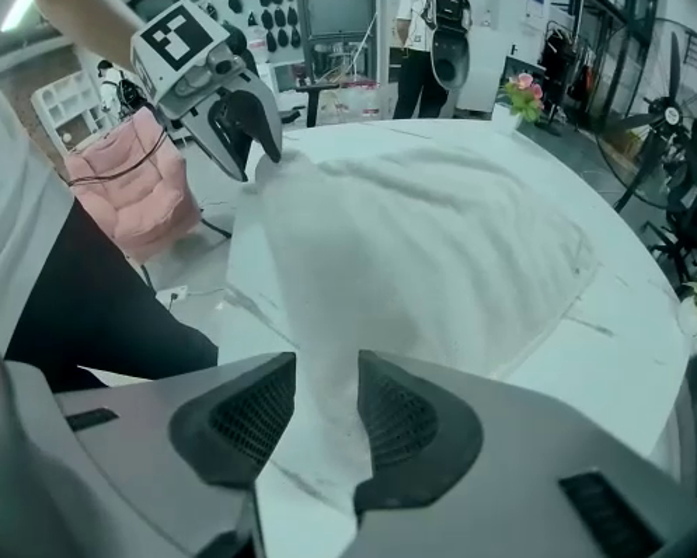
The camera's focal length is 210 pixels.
- closest to cam between the point at (274,227) and the point at (246,60)? Answer in JSON.
- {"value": "point at (274,227)"}
- Determine whether the point at (285,223) or the point at (488,293) is closer to the camera. Answer in JSON.
- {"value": "point at (488,293)"}
- How far away does the towel @ (445,243) sit from the point where this was shot, in cm? No need to be exact. Answer in JSON.
- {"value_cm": 21}
- From this vantage point, how far off is the point at (480,313), in cm? No need to be exact. Answer in JSON.
- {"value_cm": 17}
- As seen in the photo, which lies farther from the camera: the point at (253,206) or the point at (251,344)? Answer in JSON.
- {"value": "point at (253,206)"}
- Estimate the real-world distance between the towel @ (445,243) and the point at (285,223). Answer in cm. No need to be exact. Answer in JSON.
- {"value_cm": 18}
- Can you measure the point at (480,313) to the point at (251,344), in cm? No need to be exact. Answer in JSON.
- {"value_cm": 19}
